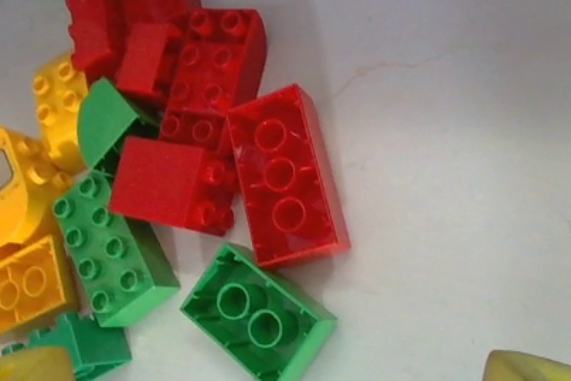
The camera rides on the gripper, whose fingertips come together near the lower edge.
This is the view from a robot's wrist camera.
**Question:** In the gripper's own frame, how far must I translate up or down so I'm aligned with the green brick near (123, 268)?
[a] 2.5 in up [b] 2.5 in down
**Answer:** b

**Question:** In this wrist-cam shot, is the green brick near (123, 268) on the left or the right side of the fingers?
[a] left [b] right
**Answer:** a

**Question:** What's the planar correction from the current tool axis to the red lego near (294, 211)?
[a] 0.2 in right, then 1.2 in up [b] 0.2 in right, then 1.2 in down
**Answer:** b

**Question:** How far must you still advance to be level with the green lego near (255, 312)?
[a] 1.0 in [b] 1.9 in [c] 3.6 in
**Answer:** c

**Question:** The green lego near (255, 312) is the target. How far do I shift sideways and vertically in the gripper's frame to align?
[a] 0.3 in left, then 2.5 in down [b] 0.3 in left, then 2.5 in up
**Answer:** a

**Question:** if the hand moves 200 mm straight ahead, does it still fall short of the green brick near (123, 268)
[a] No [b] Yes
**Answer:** a

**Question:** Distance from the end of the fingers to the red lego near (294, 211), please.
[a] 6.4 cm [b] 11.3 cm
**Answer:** b

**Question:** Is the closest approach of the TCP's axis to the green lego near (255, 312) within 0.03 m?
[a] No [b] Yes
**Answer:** a

